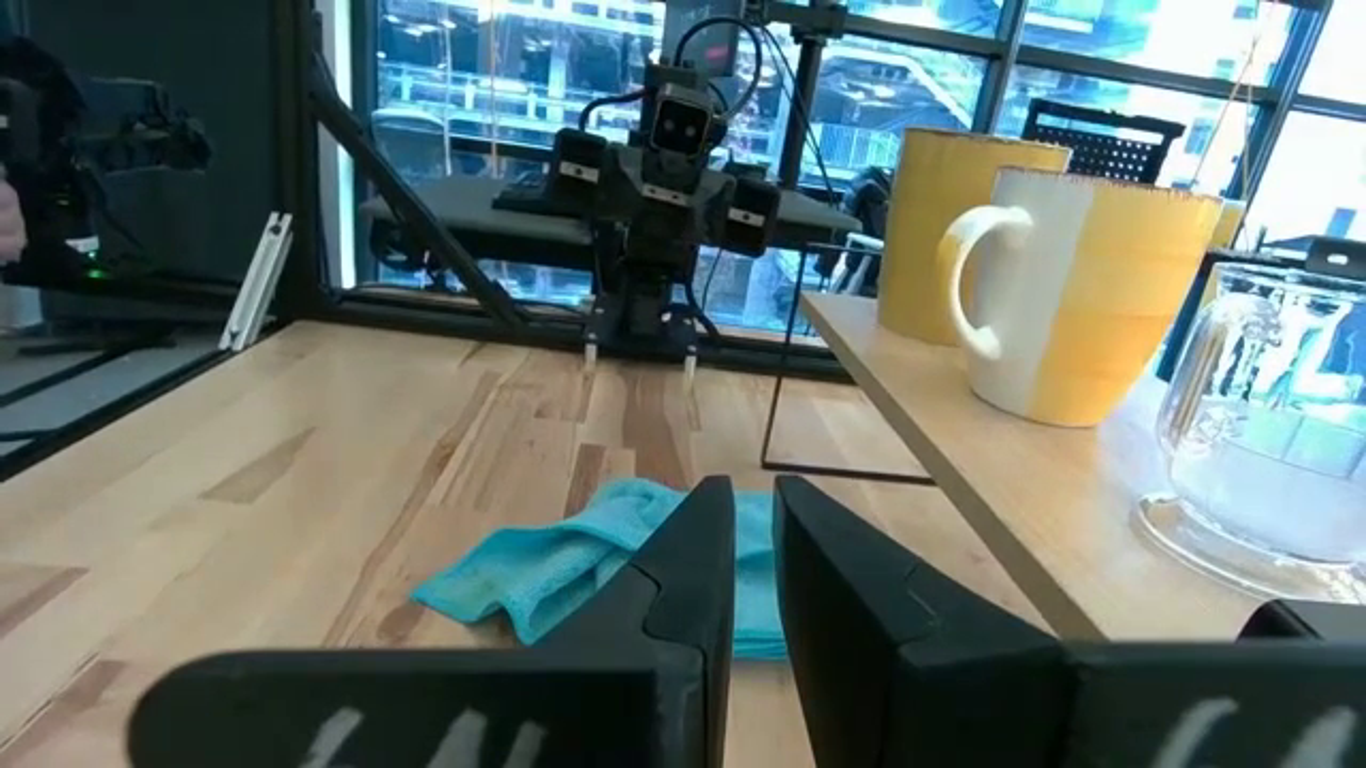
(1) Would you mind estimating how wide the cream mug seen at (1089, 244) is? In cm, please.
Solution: 9.4 cm
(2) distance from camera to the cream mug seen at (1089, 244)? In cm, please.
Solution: 26.6 cm
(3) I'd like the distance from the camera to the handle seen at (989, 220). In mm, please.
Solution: 274 mm
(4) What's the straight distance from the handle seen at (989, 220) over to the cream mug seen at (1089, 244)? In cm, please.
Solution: 3.8 cm
